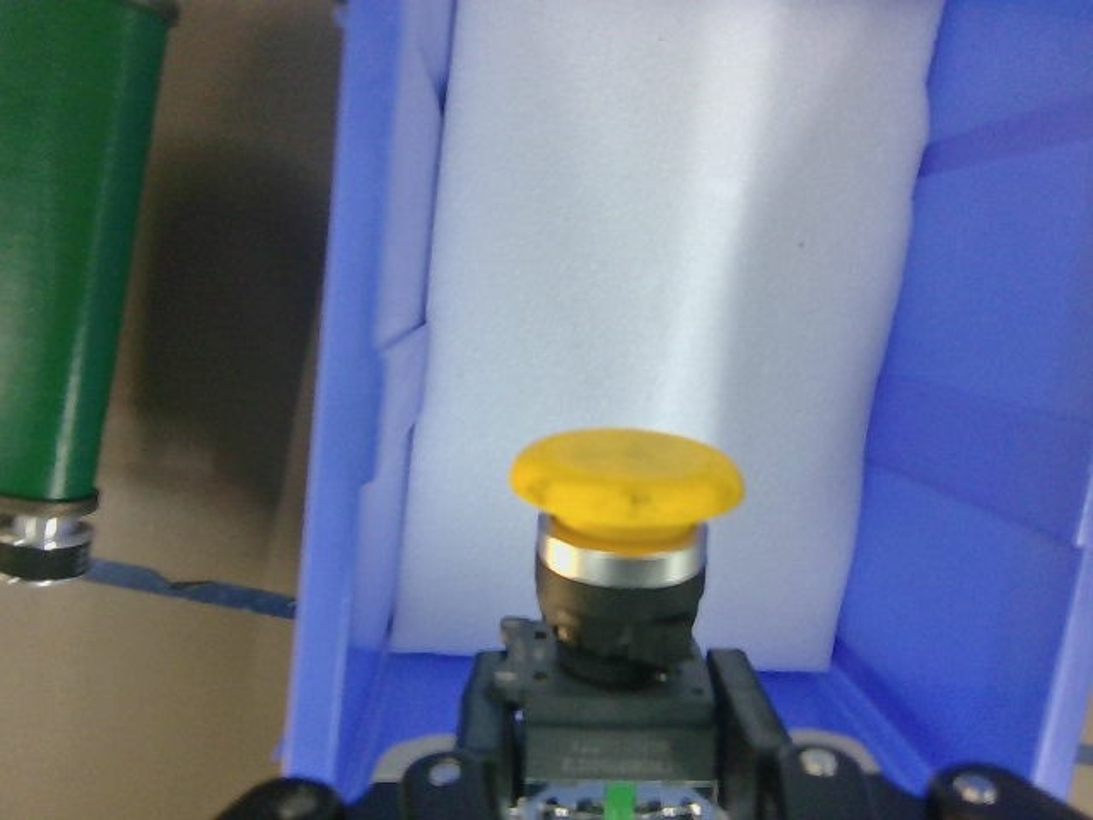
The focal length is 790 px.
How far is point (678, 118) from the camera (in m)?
0.297
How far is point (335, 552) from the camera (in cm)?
19.4
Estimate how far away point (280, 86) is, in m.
0.292
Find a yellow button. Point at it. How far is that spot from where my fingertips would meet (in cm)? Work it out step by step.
Where the fingertips would meet: at (608, 696), depth ≈ 16.0 cm
Yellow button: at (612, 486), depth ≈ 13.6 cm
Forward = object depth - fingertip depth = 13.6 - 16.0 = -2.4 cm
Right of the fingertips ≈ -0.1 cm
Down from the fingertips ≈ -4.5 cm
Total distance = sqrt(forward^2 + right^2 + down^2) = sqrt((-2.4)^2 + (-0.1)^2 + (-4.5)^2) = 5.1 cm
